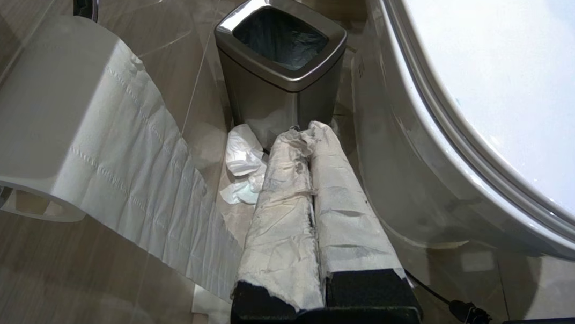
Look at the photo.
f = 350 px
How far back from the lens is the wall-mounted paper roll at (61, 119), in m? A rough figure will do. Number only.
0.16
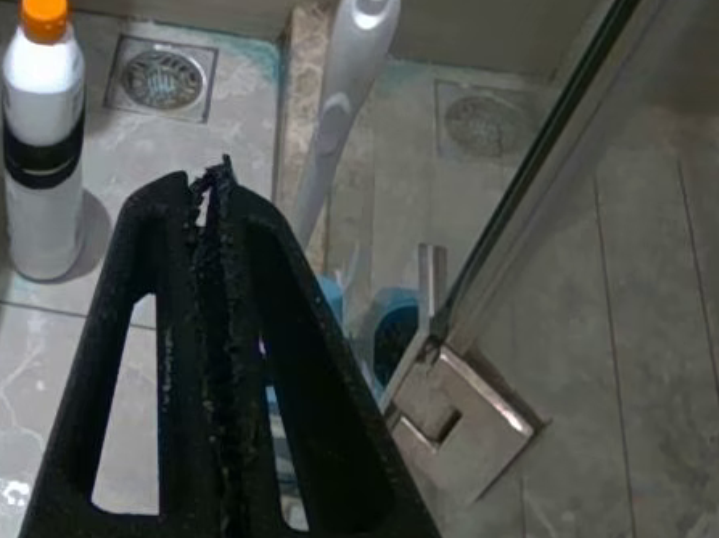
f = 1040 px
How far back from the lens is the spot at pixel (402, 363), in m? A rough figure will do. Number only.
0.54
